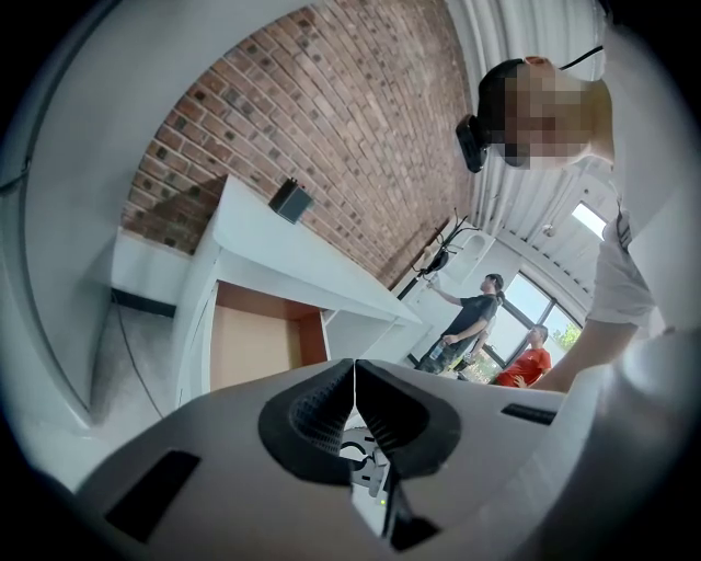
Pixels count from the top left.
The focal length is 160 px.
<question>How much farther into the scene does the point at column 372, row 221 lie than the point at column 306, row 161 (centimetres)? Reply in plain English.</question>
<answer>Relative to the point at column 306, row 161, the point at column 372, row 221 is further back by 51.3 centimetres.</answer>
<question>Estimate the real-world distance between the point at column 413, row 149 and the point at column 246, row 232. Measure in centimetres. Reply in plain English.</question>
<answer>As the crow flies, the point at column 413, row 149 to the point at column 246, row 232 is 121.9 centimetres.</answer>
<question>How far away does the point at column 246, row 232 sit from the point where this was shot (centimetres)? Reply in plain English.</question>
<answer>Judging by eye, the point at column 246, row 232 is 21.1 centimetres from the camera.</answer>
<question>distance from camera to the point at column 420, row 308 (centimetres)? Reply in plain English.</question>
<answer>The point at column 420, row 308 lies at roughly 271.7 centimetres from the camera.</answer>
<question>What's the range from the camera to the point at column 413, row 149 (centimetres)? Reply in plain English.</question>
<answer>In camera coordinates, the point at column 413, row 149 has a depth of 92.4 centimetres.</answer>
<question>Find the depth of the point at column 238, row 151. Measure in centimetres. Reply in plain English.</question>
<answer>The distance from the camera to the point at column 238, row 151 is 45.0 centimetres.</answer>
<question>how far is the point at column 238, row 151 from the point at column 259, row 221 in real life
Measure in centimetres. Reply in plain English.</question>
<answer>Measured point to point, the point at column 259, row 221 and the point at column 238, row 151 are 46.6 centimetres apart.</answer>
